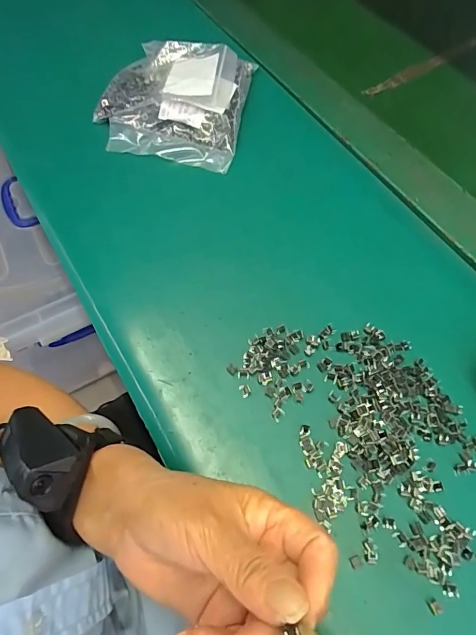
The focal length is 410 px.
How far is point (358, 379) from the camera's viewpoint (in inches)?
12.21

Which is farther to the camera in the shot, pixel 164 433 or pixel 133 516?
pixel 164 433

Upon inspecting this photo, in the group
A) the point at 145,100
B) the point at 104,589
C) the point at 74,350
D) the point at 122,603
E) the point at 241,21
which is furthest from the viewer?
the point at 74,350

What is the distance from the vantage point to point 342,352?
0.323 m

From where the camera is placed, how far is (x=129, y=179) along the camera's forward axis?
451 mm

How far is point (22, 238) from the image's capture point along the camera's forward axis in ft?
2.807

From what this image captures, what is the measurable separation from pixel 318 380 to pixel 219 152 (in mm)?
249

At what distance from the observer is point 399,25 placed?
1087mm

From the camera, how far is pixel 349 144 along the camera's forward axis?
42.0 centimetres

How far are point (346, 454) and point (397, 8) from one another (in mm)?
1220

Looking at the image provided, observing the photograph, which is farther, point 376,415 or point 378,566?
point 376,415

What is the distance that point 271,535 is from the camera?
213 millimetres

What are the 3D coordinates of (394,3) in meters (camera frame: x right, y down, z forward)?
(0.402, -0.806, 1.040)

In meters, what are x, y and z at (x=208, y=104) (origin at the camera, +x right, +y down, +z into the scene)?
(-0.029, -0.214, 0.410)

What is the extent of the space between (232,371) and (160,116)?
27.7cm

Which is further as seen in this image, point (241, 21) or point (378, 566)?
point (241, 21)

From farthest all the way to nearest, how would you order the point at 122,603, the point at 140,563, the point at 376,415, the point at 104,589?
the point at 122,603
the point at 376,415
the point at 104,589
the point at 140,563

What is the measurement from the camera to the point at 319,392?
30.9cm

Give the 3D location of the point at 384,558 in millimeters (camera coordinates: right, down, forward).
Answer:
(92, 151, 262)

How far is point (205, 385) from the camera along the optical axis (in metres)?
0.309

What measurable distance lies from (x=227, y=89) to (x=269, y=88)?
0.254 ft

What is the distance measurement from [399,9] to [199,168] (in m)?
1.007

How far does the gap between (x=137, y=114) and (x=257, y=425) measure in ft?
1.087
